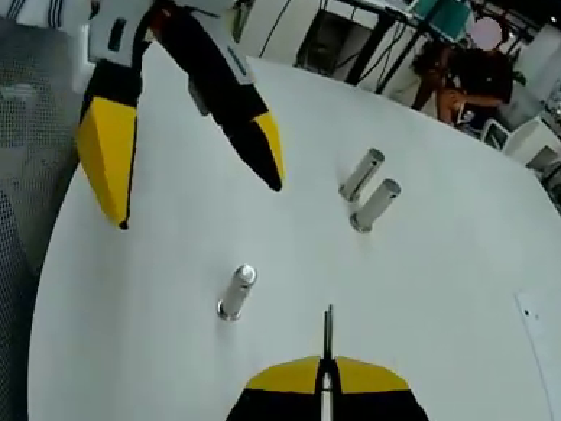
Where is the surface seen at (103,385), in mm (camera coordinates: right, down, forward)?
(-119, 110, 151)

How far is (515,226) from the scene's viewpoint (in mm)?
472

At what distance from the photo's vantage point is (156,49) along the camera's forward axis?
421 millimetres

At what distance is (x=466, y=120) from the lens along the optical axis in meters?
1.738

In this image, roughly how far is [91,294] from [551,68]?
6192mm

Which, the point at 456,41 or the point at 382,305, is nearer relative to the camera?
the point at 382,305

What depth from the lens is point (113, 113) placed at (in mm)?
101

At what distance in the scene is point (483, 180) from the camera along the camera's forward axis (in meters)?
0.537

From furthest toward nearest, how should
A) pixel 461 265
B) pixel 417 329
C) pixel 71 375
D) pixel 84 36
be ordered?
1. pixel 461 265
2. pixel 417 329
3. pixel 71 375
4. pixel 84 36

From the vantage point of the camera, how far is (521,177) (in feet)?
2.248

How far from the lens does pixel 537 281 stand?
1.283ft

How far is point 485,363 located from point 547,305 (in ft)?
0.856

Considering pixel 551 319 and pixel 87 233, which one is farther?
pixel 551 319

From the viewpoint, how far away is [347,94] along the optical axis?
1.708ft

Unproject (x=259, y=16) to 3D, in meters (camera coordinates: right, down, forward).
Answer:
(-0.151, -1.147, 1.557)

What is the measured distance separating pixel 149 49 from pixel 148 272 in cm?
38.1

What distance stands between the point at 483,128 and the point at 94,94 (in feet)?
7.258

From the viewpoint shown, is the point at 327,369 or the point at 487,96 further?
the point at 487,96

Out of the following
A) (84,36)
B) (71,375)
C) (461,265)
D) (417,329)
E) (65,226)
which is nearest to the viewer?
(84,36)

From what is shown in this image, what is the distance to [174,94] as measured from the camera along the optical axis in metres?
0.359

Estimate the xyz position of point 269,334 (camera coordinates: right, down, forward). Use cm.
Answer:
(-0.9, 9.2, 21.5)

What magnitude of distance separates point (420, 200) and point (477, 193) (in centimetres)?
19.8

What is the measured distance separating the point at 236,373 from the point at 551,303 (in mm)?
551
